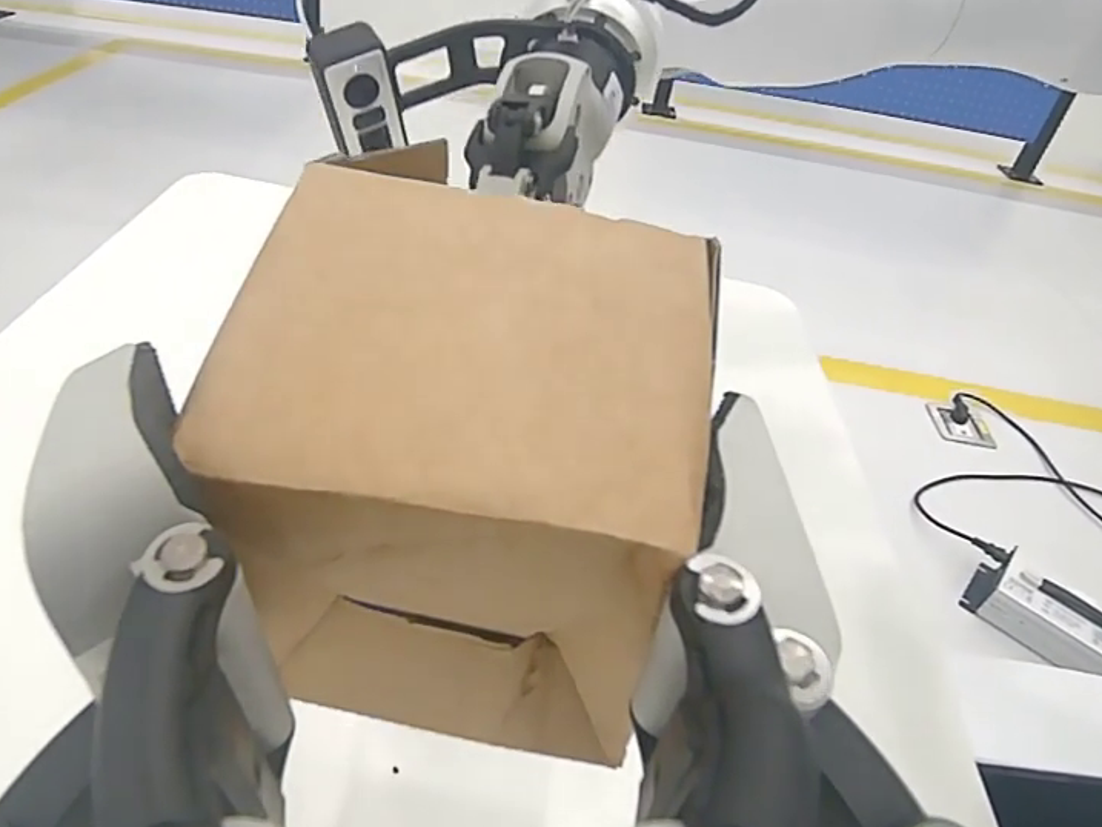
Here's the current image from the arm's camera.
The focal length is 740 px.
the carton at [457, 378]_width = 2.9 inches.
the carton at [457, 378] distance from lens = 4.5 inches.
